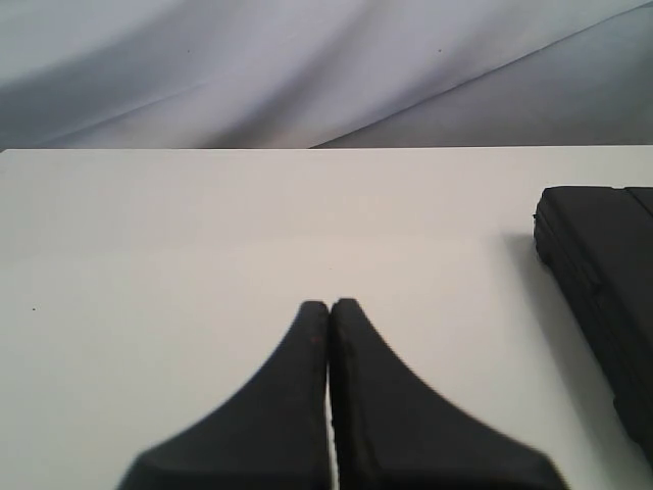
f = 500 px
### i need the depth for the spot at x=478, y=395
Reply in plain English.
The scene depth at the spot at x=478, y=395 is 0.329 meters.

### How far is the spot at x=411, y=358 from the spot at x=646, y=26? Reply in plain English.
distance from the spot at x=411, y=358 to the spot at x=646, y=26 is roughly 0.819 meters

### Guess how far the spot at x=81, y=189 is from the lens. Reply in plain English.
The camera is separated from the spot at x=81, y=189 by 0.596 meters.

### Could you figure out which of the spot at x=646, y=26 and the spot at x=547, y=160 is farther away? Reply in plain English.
For the spot at x=646, y=26 versus the spot at x=547, y=160, the deeper object is the spot at x=646, y=26.

